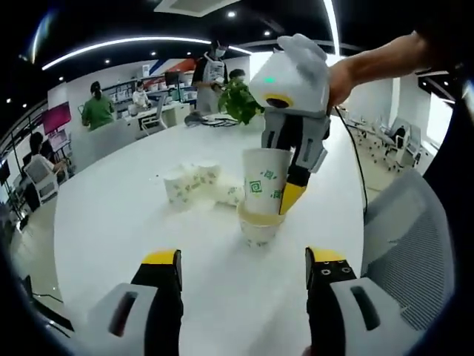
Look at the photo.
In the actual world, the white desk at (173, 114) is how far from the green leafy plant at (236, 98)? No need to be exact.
252 centimetres
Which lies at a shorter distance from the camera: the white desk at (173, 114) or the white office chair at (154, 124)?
The white office chair
